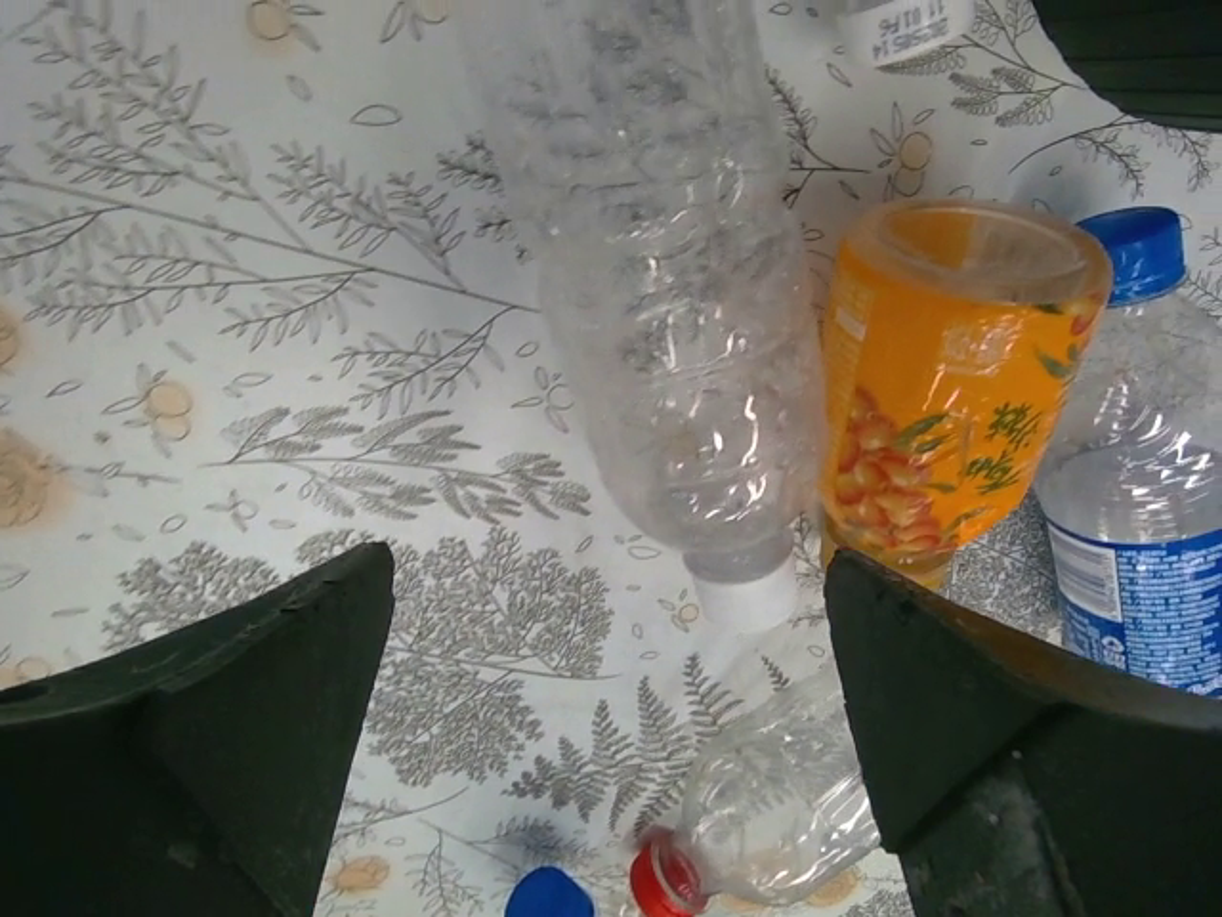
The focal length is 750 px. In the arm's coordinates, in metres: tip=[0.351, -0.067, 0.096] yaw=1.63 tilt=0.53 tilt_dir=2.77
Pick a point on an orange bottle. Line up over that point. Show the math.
Orange bottle: pixel (965, 306)
Where the gripper would land: (540, 426)
Gap right in the image ≈ 0.083 m
Gap up in the image ≈ 0.047 m
Image right, in the arm's axes = (cos(yaw), sin(yaw)) = (cos(1.63), sin(1.63)) = (-0.059, 0.998)
Image up, in the arm's axes = (-sin(yaw), cos(yaw)) = (-0.998, -0.059)
Move = gap right * image right + gap up * image up = 0.083 * (-0.059, 0.998) + 0.047 * (-0.998, -0.059) = (-0.052, 0.080) m
Goal = tip + move = (0.351, -0.067) + (-0.052, 0.080) = (0.299, 0.013) m
Length of the move = sqrt((-0.052)^2 + 0.080^2) = 0.095 m
Lined up already (within 0.02 m)? 0.095 >= 0.02, so no
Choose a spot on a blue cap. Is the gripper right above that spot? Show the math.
Blue cap: pixel (1142, 237)
Where the gripper would land: (540, 426)
Gap right in the image ≈ 0.160 m
Gap up in the image ≈ 0.059 m
Image right, in the arm's axes = (cos(yaw), sin(yaw)) = (cos(1.63), sin(1.63)) = (-0.059, 0.998)
Image up, in the arm's axes = (-sin(yaw), cos(yaw)) = (-0.998, -0.059)
Move = gap right * image right + gap up * image up = 0.160 * (-0.059, 0.998) + 0.059 * (-0.998, -0.059) = (-0.068, 0.156) m
Goal = tip + move = (0.351, -0.067) + (-0.068, 0.156) = (0.283, 0.089) m
Length of the move = sqrt((-0.068)^2 + 0.156^2) = 0.170 m
Lined up (within 0.02 m)? 0.170 >= 0.02, so no
